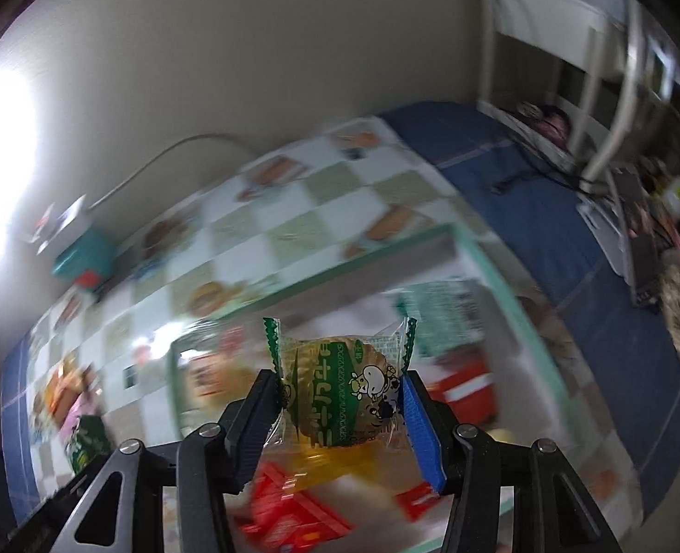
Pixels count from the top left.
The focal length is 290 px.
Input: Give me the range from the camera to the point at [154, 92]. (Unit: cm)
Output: Looking through the camera, the point at [154, 92] is about 24.9 centimeters away.
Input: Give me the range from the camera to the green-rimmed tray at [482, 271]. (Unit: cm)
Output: Looking through the camera, the green-rimmed tray at [482, 271] is about 22.8 centimeters away.
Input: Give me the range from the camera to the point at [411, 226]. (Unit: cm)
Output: Looking through the camera, the point at [411, 226] is about 28.3 centimeters away.
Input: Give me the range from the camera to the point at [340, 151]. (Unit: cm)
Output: Looking through the camera, the point at [340, 151] is about 36.5 centimeters away.
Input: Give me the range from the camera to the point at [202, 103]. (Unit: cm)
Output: Looking through the camera, the point at [202, 103] is about 29.5 centimeters away.
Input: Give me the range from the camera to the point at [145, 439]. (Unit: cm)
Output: Looking through the camera, the point at [145, 439] is about 20.5 centimeters away.
